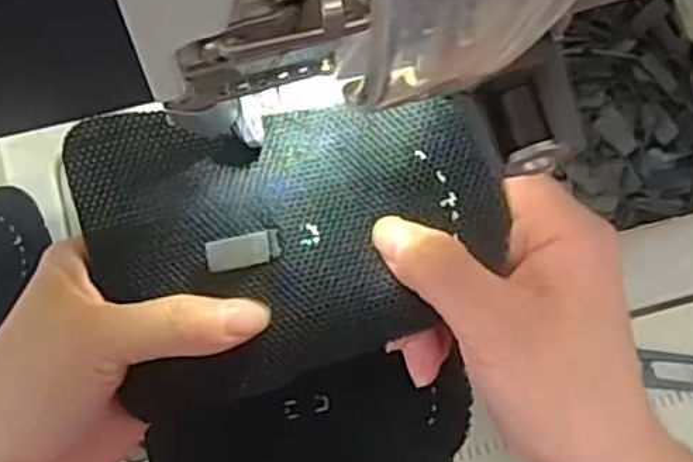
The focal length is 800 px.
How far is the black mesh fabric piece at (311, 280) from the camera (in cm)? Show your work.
Endpoints: (83, 241), (508, 241)
Physical span ≈ 14.9 cm
Apparent span = 508 - 83 = 425 px
Depth = focal length · physical span / apparent span = 800 · 14.9 / 425 = 28.0 cm
